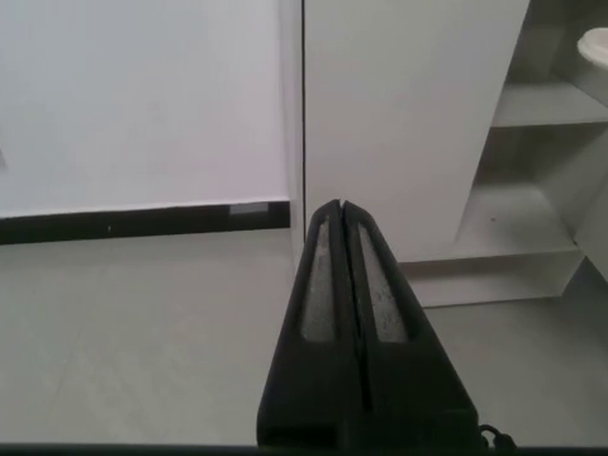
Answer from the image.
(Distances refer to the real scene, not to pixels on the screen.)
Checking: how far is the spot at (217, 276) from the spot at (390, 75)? 57.5 centimeters
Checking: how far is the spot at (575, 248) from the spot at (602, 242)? 4.9 centimeters
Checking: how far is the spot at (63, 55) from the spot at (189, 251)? 45.7 centimeters
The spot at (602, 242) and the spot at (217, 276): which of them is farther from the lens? the spot at (217, 276)
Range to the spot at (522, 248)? 78.8 centimeters
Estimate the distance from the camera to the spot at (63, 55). 74.3 centimeters
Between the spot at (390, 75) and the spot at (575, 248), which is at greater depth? the spot at (575, 248)
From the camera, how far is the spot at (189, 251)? 95.7 centimeters
